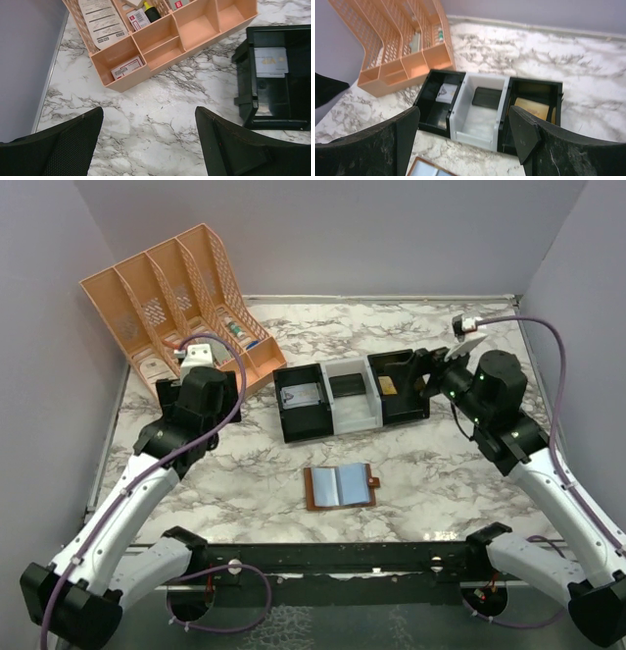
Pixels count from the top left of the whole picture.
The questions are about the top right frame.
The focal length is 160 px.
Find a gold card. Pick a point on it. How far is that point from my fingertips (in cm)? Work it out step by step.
Where the fingertips would meet: pixel (464, 108), depth ~ 14.9 cm
Gold card: pixel (532, 107), depth ~ 42.1 cm
Forward = object depth - fingertip depth = 42.1 - 14.9 = 27.2 cm
Right of the fingertips ~ 16.9 cm
Down from the fingertips ~ 3.1 cm
Distance = sqrt(forward**2 + right**2 + down**2) = sqrt(27.2**2 + 16.9**2 + 3.1**2) = 32.2 cm
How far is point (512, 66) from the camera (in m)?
0.510
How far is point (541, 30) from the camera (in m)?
0.557
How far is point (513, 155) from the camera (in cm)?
35.4
